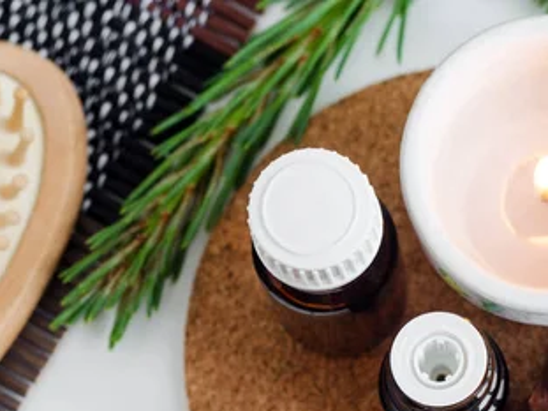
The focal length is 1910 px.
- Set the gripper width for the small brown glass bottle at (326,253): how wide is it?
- 1.0 inches
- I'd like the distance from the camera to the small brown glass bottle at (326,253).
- 13.3 inches
